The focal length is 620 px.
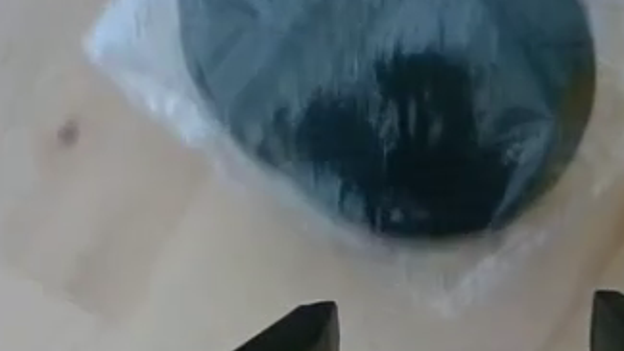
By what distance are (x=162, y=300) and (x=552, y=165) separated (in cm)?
9.9

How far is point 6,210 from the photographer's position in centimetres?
16.2

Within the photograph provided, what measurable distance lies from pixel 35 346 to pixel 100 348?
0.017 metres

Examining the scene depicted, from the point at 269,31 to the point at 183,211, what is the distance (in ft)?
0.160

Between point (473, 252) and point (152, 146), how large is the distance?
80mm

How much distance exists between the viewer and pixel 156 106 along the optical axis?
0.152 meters

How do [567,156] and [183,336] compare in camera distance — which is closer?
[567,156]

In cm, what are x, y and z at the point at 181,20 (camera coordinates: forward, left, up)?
(14.3, 2.8, 3.4)

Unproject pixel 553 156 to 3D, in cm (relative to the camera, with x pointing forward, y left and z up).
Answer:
(12.9, -5.2, 0.4)

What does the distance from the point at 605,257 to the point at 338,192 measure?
0.217 feet

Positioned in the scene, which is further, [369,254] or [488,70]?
[369,254]

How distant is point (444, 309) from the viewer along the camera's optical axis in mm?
148

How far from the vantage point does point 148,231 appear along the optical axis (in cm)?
15.7

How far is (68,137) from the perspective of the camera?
157 millimetres

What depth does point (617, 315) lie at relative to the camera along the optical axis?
8.8cm

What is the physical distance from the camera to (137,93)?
6.01 inches

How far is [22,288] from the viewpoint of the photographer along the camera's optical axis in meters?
0.165

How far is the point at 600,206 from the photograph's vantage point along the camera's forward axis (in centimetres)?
13.9

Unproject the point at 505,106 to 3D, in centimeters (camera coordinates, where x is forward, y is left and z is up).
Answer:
(12.8, -4.1, 1.5)

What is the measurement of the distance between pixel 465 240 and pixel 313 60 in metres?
0.052

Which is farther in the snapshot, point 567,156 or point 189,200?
point 189,200
